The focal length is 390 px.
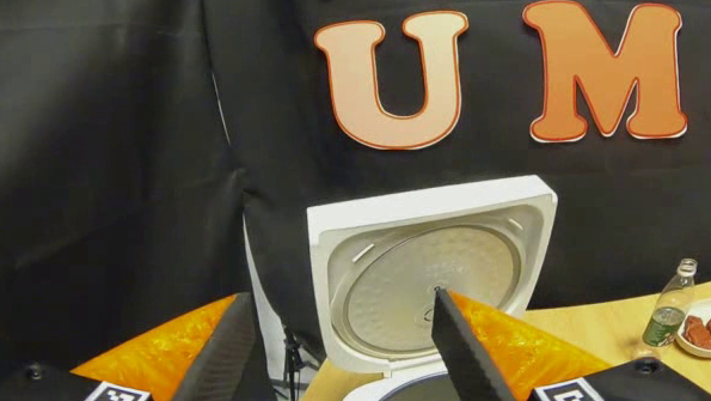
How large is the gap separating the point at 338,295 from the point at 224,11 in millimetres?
854

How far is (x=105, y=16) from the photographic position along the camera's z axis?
0.533m

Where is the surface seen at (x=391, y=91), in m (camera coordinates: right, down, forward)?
(0.077, -0.255, 0.761)

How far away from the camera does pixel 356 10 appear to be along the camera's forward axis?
0.720 m

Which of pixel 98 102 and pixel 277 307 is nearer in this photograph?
pixel 98 102

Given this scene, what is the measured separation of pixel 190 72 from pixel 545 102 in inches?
31.00

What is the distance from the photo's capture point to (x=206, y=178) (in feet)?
2.859

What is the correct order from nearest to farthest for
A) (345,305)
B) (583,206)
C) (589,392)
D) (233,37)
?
(589,392), (345,305), (583,206), (233,37)

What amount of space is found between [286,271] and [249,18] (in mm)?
783

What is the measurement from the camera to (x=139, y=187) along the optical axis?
0.668 metres

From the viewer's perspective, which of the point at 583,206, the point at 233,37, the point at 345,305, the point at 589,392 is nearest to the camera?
the point at 589,392

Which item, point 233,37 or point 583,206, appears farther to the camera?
point 233,37

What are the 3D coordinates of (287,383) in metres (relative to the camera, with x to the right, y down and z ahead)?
(-0.254, 0.841, 1.354)

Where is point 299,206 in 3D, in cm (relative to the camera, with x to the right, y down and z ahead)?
(-14.6, 2.0, 98.9)

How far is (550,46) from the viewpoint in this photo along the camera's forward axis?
1.944ft

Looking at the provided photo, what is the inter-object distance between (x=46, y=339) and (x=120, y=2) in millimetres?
734

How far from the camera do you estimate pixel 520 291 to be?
1.272 feet

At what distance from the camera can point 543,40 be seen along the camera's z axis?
1.947 ft

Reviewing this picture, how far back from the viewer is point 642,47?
1.701 ft

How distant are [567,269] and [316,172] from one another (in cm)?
65.8

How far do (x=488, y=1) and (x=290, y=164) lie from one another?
0.632m

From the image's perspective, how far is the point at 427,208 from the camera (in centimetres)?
31.5

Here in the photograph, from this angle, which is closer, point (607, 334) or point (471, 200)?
point (471, 200)
